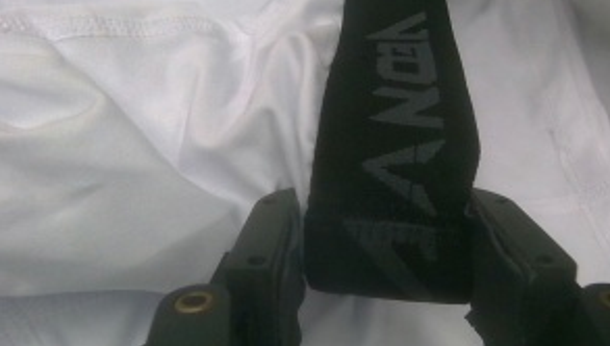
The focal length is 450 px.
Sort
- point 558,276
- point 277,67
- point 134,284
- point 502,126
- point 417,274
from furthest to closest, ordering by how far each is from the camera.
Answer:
point 502,126 → point 277,67 → point 134,284 → point 417,274 → point 558,276

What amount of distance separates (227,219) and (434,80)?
0.222 feet

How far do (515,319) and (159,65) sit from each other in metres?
0.145

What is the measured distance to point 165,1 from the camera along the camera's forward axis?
0.620 feet

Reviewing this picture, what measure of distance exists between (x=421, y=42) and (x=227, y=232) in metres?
0.077

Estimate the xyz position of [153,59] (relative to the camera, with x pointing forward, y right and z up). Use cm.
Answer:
(17.0, -5.5, 4.1)

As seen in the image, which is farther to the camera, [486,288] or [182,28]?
[182,28]

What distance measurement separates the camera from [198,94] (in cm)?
16.0

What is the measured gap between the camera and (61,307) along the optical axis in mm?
132

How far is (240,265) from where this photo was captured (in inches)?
2.88

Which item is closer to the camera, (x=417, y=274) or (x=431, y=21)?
(x=417, y=274)

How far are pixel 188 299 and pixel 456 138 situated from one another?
67 millimetres

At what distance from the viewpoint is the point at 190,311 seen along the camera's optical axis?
0.067 metres

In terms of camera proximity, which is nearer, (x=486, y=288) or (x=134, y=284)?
(x=486, y=288)

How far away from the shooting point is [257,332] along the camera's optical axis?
2.84 inches

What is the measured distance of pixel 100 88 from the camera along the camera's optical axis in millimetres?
154

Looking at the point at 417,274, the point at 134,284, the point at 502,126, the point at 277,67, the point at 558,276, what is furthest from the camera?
the point at 502,126

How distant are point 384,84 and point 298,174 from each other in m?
0.039

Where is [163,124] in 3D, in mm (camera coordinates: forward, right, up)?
(152, -46, 16)

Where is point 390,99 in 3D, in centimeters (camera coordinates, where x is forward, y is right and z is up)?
(10.8, 2.1, 1.8)

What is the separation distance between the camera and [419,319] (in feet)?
0.470

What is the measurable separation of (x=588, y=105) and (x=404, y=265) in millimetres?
162

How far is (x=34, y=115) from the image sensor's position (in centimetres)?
14.8
